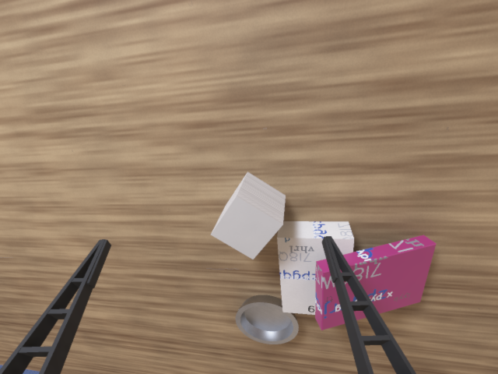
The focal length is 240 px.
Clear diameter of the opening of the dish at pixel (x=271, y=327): 5 centimetres
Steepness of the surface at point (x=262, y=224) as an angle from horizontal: 0 degrees
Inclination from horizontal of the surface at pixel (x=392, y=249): 89 degrees
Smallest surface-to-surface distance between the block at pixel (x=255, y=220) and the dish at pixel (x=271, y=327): 7 centimetres
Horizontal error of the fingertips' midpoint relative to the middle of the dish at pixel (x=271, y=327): 14 centimetres
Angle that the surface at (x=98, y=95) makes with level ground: 0 degrees
